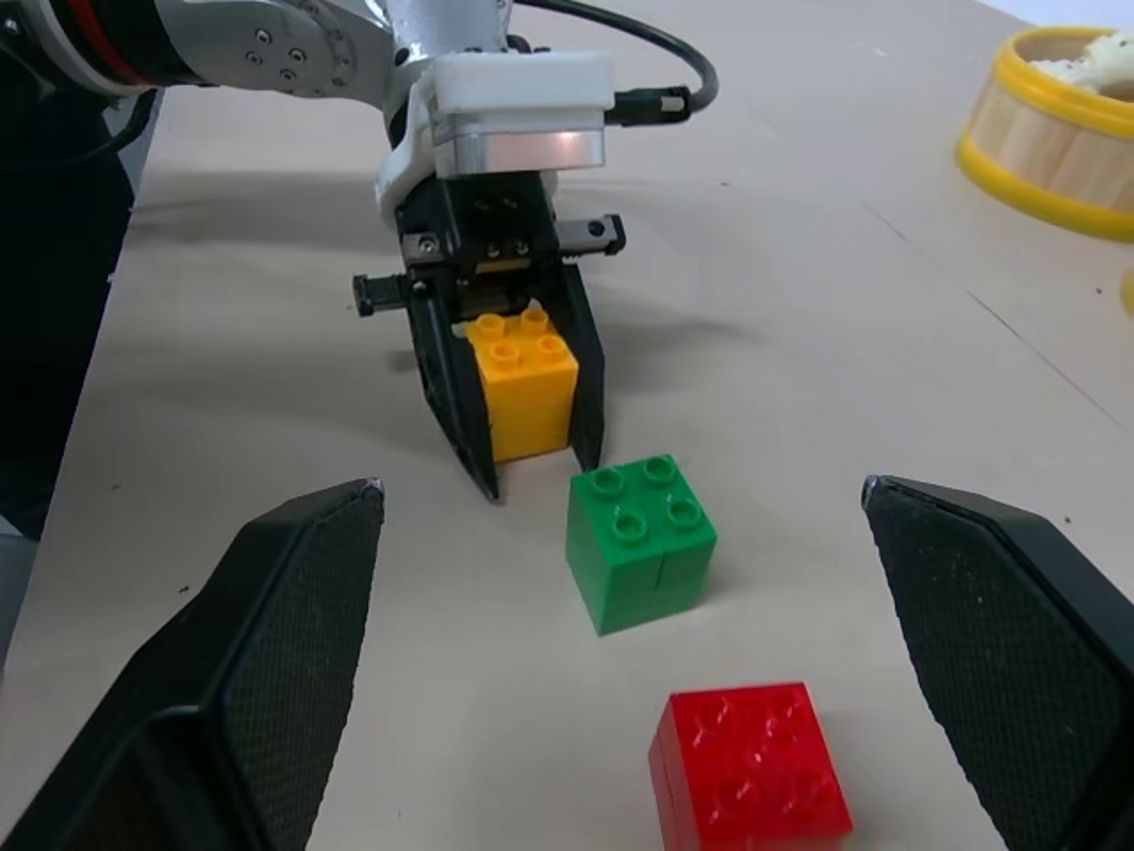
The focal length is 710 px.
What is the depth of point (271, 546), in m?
0.072
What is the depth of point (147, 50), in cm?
25.4
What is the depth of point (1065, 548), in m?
0.072
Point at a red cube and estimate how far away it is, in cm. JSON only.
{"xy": [748, 768], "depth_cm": 14.1}
